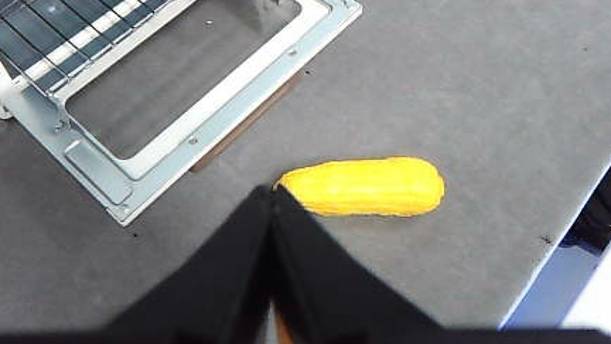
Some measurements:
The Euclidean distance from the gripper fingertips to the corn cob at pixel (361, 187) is 15.1 in.
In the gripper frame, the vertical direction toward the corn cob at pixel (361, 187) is down.
